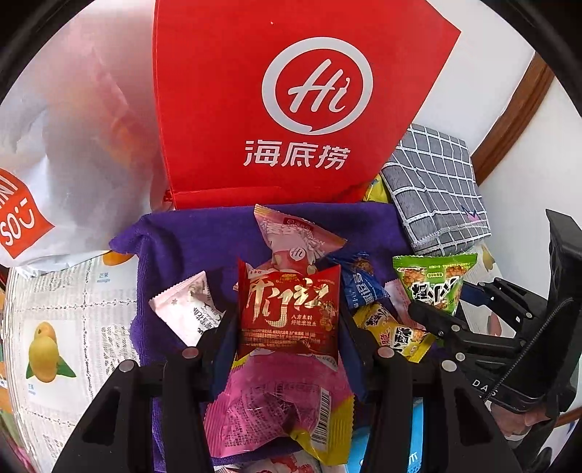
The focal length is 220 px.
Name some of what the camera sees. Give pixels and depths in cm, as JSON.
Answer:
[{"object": "red bag", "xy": [287, 106], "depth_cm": 13.6}]

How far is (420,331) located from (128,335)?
0.249m

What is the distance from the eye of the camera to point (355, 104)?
142mm

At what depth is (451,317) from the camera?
0.130m

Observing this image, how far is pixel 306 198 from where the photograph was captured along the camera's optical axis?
0.771 feet

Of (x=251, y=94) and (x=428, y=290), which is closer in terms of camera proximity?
(x=251, y=94)

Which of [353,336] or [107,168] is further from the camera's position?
[107,168]

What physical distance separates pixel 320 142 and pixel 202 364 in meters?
0.180

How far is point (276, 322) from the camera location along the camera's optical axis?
0.332 ft

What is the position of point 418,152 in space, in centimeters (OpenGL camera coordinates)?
(22.6, 17.2, -30.7)

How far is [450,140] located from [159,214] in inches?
20.62

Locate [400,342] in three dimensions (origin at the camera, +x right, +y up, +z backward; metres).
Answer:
(0.094, -0.074, -0.157)

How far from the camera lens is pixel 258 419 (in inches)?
3.98

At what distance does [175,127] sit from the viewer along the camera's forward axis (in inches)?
4.95

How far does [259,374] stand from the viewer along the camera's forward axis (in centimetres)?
11.8

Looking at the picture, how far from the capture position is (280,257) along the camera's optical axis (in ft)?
0.554

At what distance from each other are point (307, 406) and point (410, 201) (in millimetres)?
249
